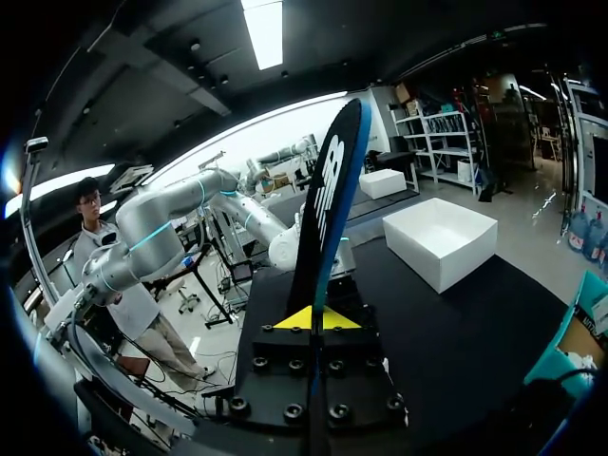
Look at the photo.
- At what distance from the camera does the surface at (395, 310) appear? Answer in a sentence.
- The photo places the surface at (395, 310) at a depth of 0.54m.
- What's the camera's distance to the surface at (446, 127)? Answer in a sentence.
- As far as I can tell, the surface at (446, 127) is 2.62m from the camera.
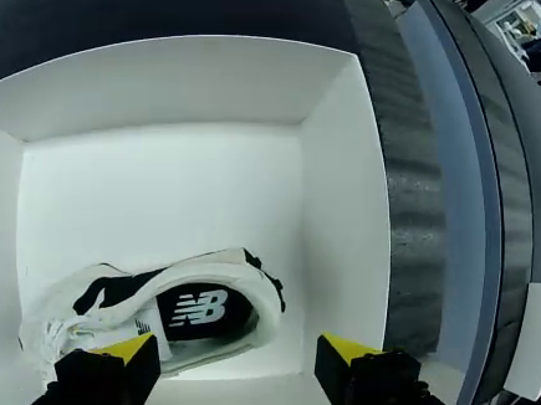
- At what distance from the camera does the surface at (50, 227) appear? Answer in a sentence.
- The photo places the surface at (50, 227) at a depth of 0.23m.
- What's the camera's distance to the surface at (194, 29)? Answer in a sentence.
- As far as I can tell, the surface at (194, 29) is 0.31m from the camera.
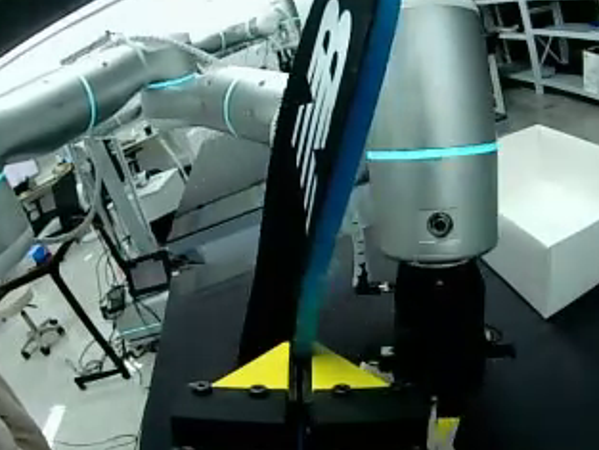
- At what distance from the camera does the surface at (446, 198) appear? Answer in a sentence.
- The photo places the surface at (446, 198) at a depth of 0.25m.
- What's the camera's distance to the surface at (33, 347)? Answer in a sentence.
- As far as I can tell, the surface at (33, 347) is 2.38m from the camera.
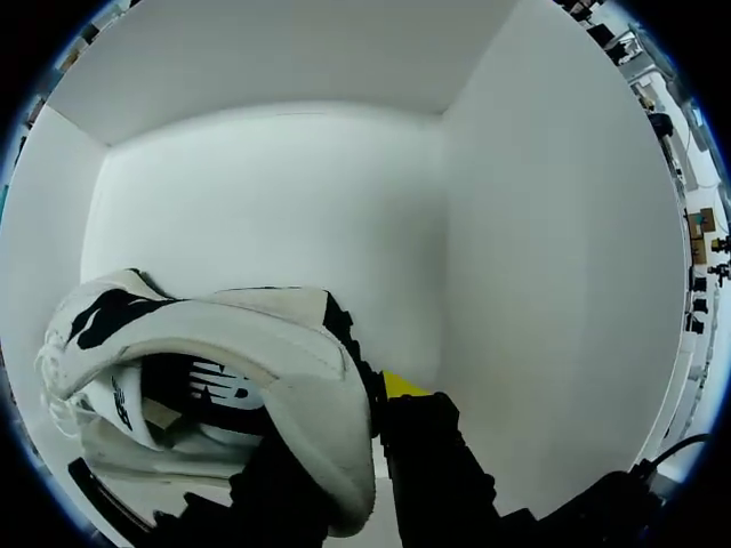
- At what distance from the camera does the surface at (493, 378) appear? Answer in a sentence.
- The photo places the surface at (493, 378) at a depth of 0.09m.
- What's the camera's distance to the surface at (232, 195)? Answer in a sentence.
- As far as I can tell, the surface at (232, 195) is 0.14m from the camera.
